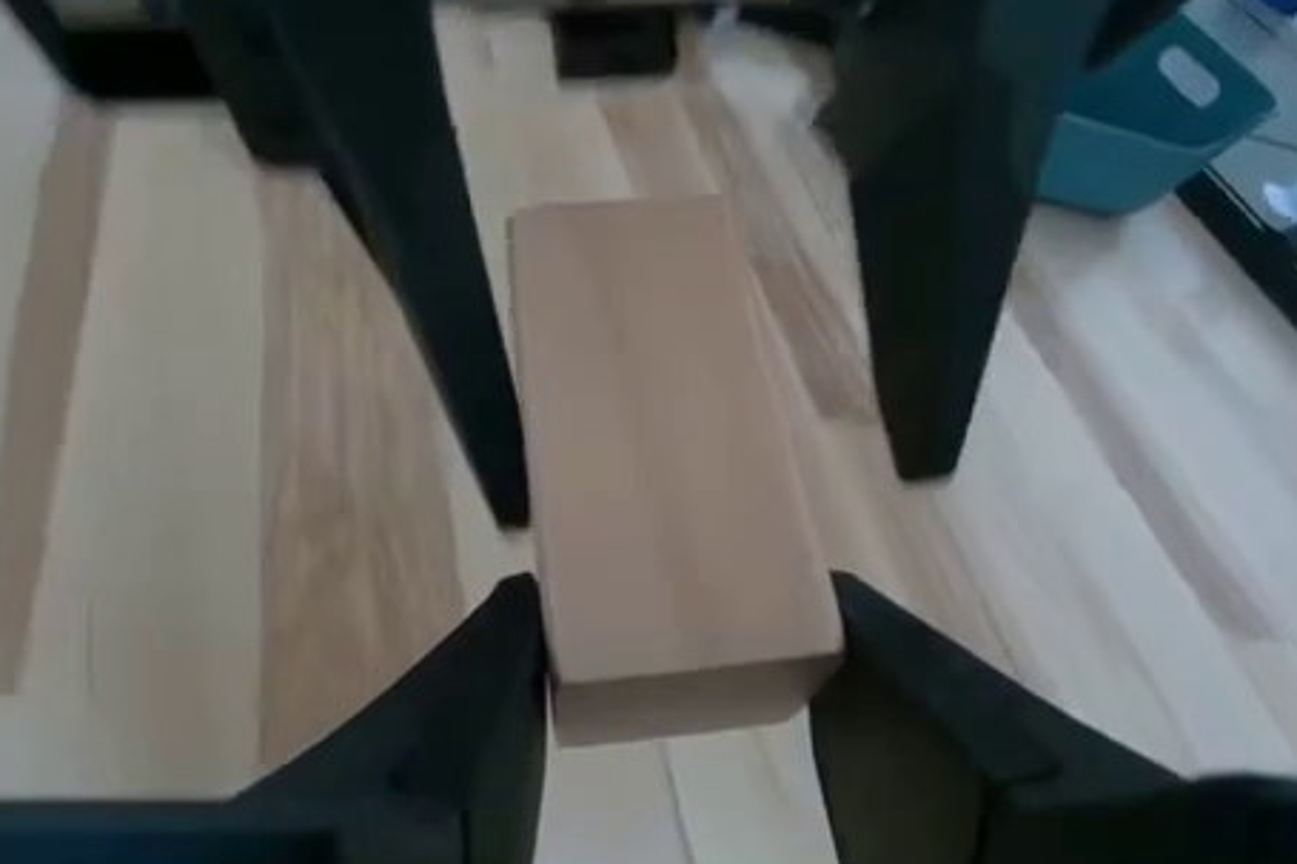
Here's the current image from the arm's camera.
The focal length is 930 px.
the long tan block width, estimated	28 millimeters.
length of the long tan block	63 millimeters.
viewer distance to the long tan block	98 millimeters.
